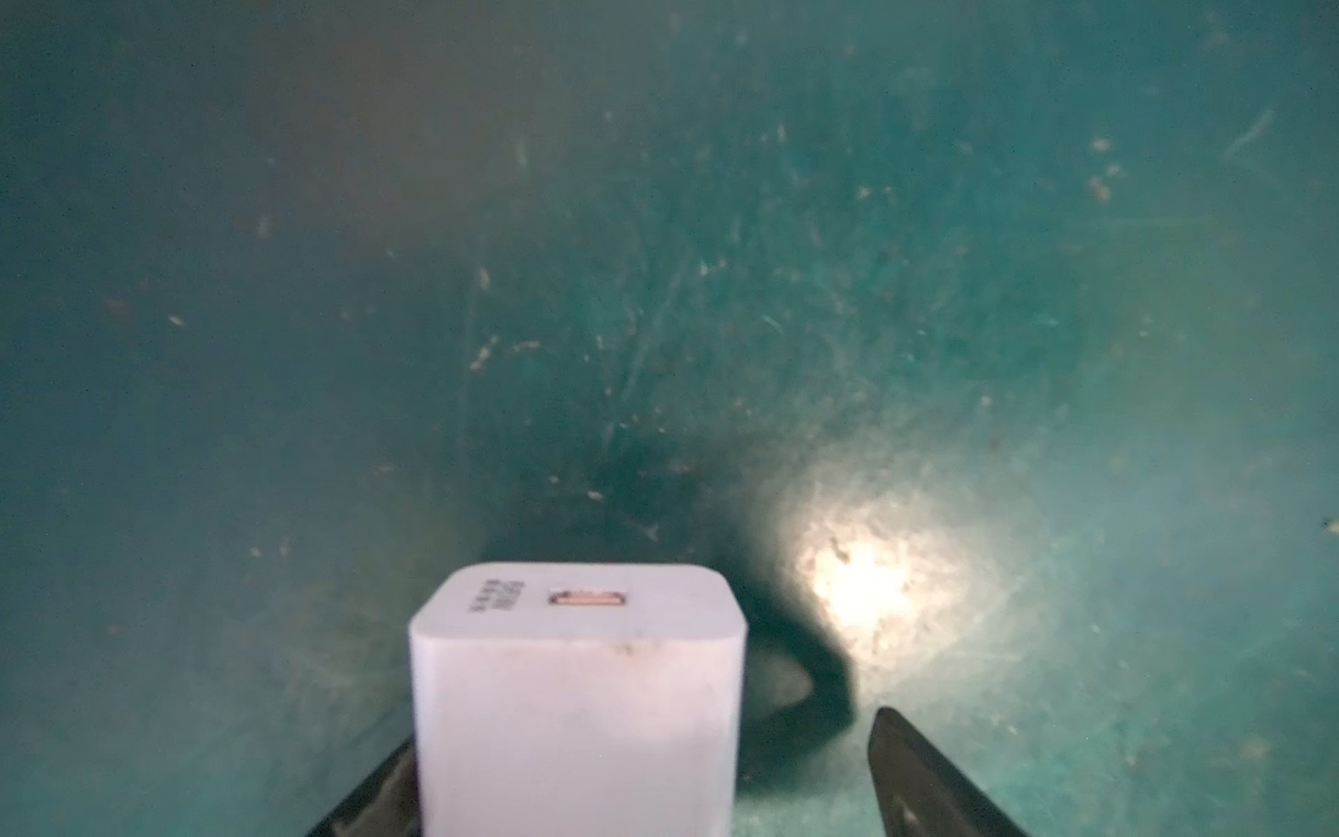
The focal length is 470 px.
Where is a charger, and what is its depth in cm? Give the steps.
Position in the image: (546, 730)
Edge pixels: (413, 699), (740, 699)
Span in pixels = 740 − 413 = 327 px
True span ≈ 4.4 cm
Distance from the camera = focal length × true span / span in pixels = 470 × 4.4 / 327 = 6.3 cm
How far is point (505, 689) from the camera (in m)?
0.062
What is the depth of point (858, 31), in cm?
7.8
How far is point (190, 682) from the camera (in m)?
0.093
